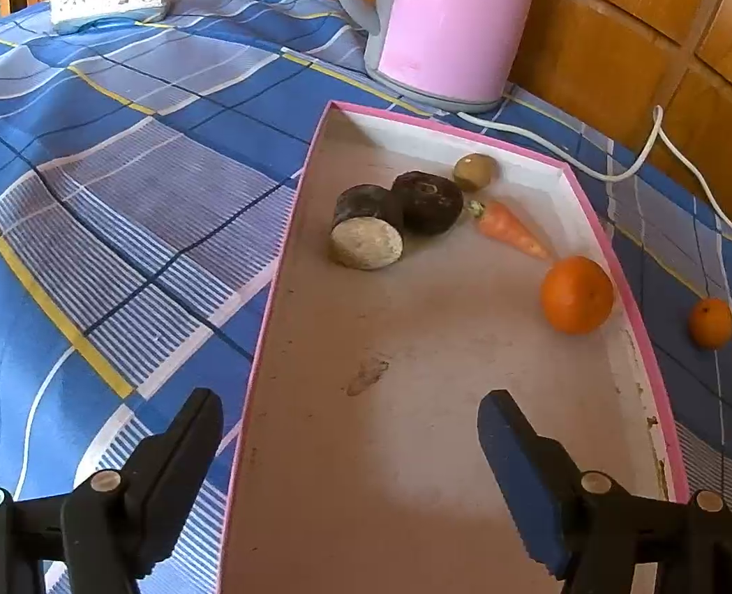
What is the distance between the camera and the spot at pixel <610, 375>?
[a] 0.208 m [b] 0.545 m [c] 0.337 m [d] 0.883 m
a

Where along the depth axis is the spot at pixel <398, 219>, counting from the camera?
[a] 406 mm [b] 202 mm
b

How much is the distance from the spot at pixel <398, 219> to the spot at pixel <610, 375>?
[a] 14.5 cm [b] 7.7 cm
a

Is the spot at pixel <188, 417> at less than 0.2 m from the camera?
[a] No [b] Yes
b

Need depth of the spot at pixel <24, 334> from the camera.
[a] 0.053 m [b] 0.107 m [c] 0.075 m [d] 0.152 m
d

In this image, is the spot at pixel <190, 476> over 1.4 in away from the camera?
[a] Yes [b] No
a

